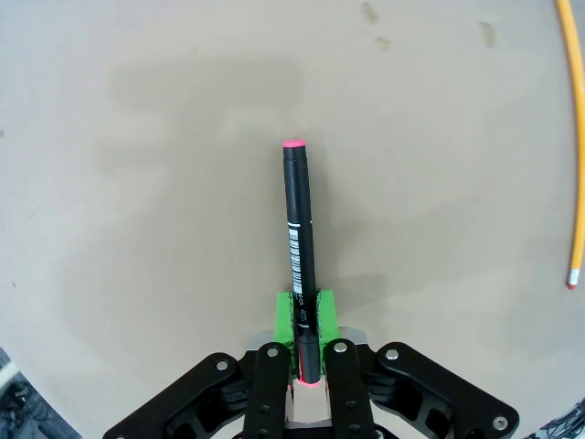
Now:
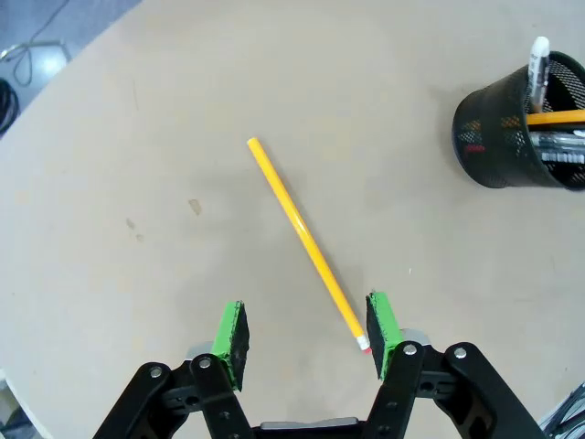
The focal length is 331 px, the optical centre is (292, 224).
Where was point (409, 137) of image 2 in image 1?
out of view
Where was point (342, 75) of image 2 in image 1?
out of view
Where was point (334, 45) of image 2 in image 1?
out of view
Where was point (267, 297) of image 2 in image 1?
[527, 198]
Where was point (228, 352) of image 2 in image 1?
on the gripper
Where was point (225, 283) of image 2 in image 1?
[491, 163]
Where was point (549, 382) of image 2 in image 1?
out of view
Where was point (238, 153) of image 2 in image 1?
[540, 0]
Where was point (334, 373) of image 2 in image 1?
[535, 310]
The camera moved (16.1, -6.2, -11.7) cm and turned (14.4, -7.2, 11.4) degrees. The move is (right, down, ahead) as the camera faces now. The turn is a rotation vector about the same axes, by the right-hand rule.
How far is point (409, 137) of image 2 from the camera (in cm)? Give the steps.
Same point in image 1: out of view, so can't triangulate
Depth ≈ 23.0 cm
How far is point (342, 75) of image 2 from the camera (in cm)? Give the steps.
Same point in image 1: out of view, so can't triangulate
Depth ≈ 22.7 cm
